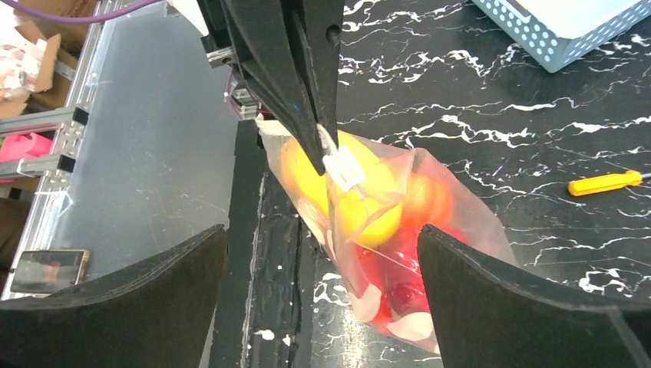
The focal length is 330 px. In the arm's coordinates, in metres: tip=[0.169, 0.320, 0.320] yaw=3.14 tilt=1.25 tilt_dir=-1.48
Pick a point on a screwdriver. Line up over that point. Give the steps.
Screwdriver: pixel (611, 182)
Spot straight below the gripper: (389, 282)
Gap right in the image ≈ 0.258 m
Gap up in the image ≈ 0.096 m
Image right, in the arm's axes = (cos(yaw), sin(yaw)) = (cos(3.14), sin(3.14)) = (-1.000, 0.002)
Image up, in the arm's axes = (-sin(yaw), cos(yaw)) = (-0.002, -1.000)
Move = gap right · image right + gap up · image up = 0.258 · (-1.000, 0.002) + 0.096 · (-0.002, -1.000) = (-0.258, -0.095) m
New position = tip + move = (0.169, 0.320) + (-0.258, -0.095) = (-0.089, 0.225) m
Length of the move = √((-0.258)² + (-0.095)²) = 0.275 m
Lined up before the move (within 0.02 m)? 0.275 ≥ 0.02, so no
